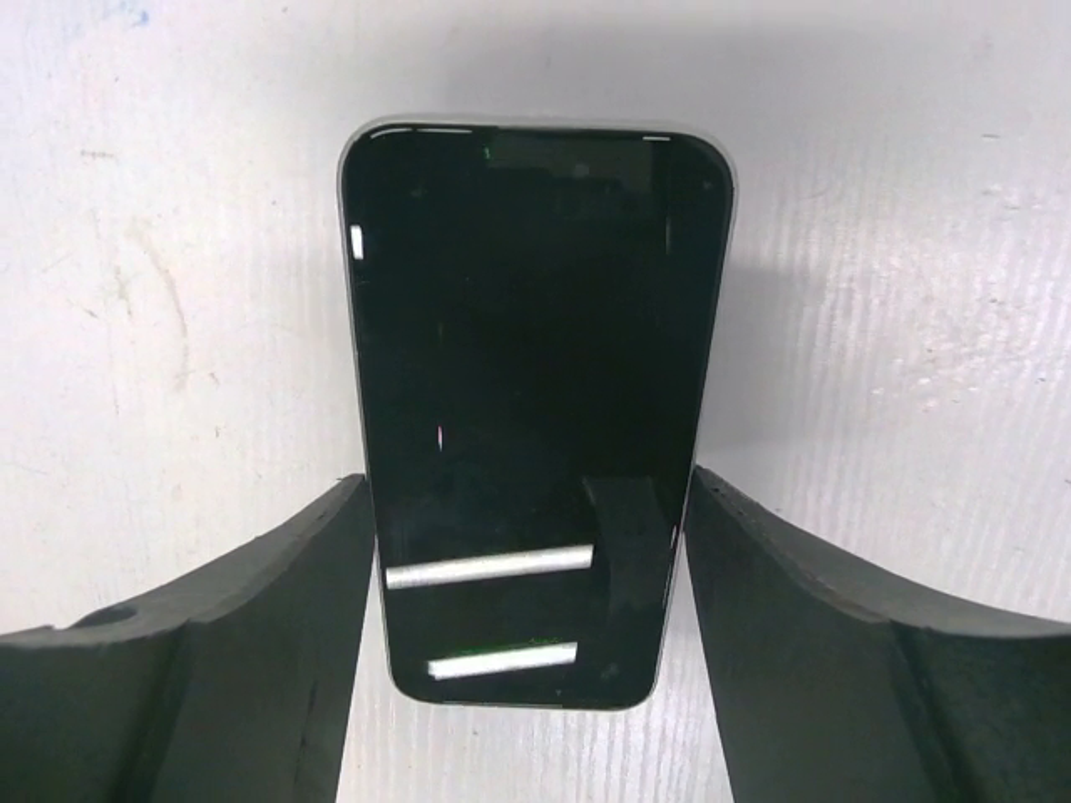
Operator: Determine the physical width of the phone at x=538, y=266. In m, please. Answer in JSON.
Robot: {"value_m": 0.071}
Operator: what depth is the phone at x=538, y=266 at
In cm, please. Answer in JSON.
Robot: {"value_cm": 12.2}
